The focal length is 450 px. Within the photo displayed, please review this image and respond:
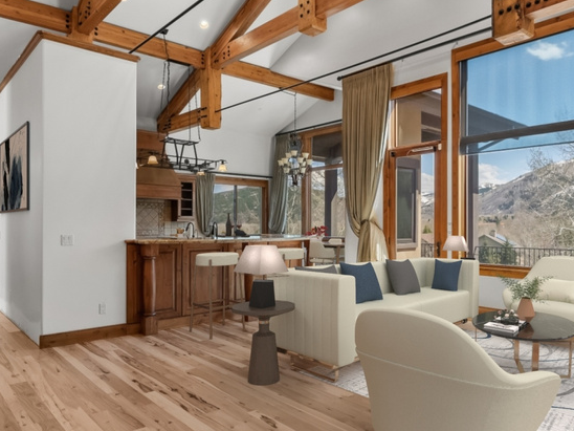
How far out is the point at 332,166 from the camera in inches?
394

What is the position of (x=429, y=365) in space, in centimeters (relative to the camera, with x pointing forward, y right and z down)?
(201, 64, 67)

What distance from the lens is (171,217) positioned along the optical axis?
33.0 feet

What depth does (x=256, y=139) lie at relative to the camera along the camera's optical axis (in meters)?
11.1

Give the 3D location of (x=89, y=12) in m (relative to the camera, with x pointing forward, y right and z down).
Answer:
(5.29, -2.31, -2.36)

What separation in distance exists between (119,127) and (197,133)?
4.94m

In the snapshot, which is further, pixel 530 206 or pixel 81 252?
pixel 530 206

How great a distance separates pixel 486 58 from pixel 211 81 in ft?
13.5

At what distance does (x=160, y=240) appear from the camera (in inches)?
214

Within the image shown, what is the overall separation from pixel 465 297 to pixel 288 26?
3858 mm

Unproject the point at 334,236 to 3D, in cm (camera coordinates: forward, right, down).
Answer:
(1017, 107, 48)

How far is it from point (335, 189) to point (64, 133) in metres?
6.31

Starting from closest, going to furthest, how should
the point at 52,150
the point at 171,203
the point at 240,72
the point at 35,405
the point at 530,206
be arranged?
the point at 35,405 < the point at 52,150 < the point at 530,206 < the point at 240,72 < the point at 171,203

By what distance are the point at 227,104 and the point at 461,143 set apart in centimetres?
501

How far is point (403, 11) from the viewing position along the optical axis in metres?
6.95

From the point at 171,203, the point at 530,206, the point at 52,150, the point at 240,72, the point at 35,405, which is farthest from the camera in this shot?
the point at 171,203

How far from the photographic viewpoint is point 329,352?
3725 millimetres

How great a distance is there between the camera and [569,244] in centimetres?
573

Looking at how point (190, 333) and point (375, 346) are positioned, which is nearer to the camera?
point (375, 346)

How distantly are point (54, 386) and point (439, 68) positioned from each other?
6.58m

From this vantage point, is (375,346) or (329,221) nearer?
(375,346)

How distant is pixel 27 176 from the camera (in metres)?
5.04

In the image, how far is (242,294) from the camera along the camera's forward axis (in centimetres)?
622
